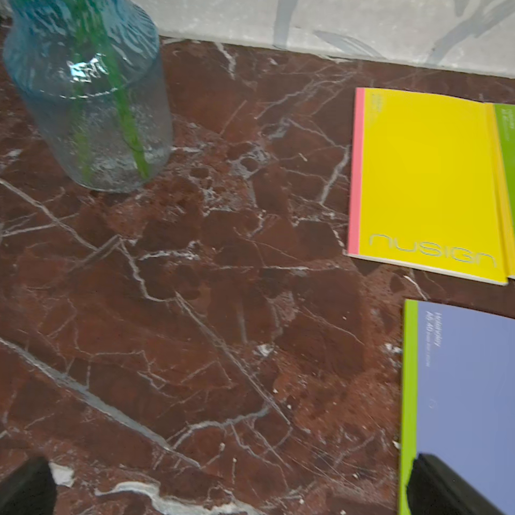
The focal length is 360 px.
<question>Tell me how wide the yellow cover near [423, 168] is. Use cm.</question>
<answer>Approximately 15.0cm.</answer>
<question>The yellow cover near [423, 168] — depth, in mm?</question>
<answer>The depth is 383mm.</answer>
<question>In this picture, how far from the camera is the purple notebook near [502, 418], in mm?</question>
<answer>That's 291mm.</answer>
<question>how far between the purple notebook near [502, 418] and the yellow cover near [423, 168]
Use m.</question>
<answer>Looks like 0.233m.</answer>
